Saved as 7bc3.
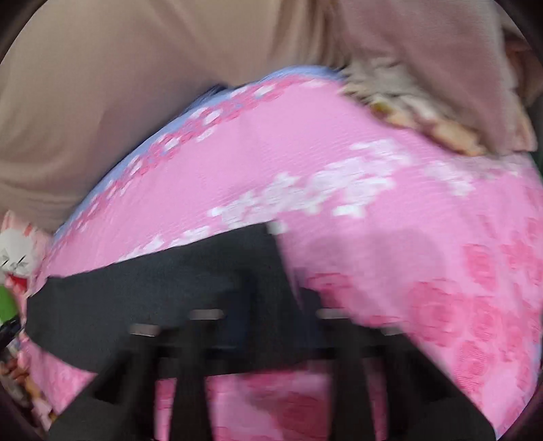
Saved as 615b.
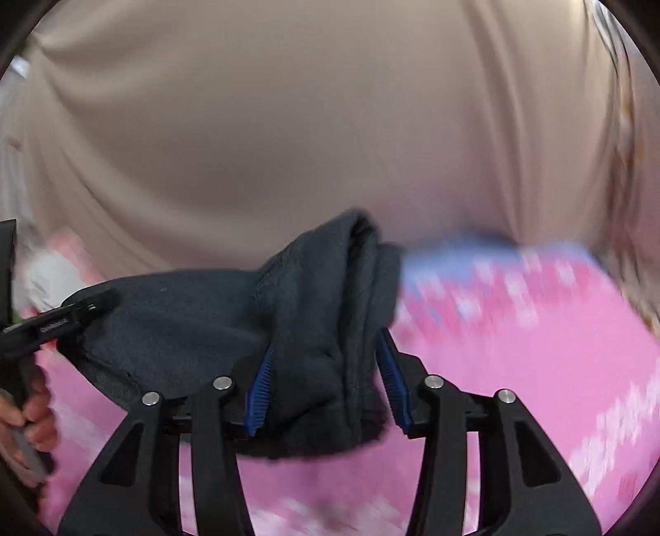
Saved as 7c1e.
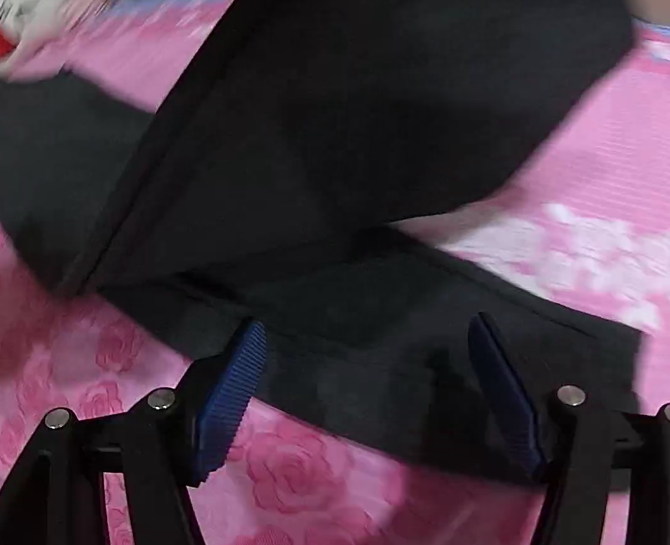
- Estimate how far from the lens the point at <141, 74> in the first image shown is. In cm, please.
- about 28.6 centimetres
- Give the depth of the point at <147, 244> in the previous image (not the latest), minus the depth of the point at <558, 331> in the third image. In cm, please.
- 29.7 centimetres
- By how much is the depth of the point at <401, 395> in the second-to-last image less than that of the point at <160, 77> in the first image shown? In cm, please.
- 24.6 centimetres
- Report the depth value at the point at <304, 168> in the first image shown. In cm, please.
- about 17.8 centimetres
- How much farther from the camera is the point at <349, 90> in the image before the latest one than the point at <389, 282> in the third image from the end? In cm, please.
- 15.3 centimetres
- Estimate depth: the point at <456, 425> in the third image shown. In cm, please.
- about 12.7 centimetres
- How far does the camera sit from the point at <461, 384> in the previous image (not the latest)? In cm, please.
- about 22.4 centimetres
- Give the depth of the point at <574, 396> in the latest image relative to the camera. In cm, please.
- about 6.9 centimetres
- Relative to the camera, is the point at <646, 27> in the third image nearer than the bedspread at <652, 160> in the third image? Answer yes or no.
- no
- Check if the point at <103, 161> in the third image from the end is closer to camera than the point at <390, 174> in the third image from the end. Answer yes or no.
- no
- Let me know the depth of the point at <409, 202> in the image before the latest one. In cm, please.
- about 34.5 centimetres
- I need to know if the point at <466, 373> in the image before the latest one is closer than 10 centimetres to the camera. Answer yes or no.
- no
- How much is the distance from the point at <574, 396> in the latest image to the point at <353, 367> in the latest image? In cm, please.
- about 8.8 centimetres
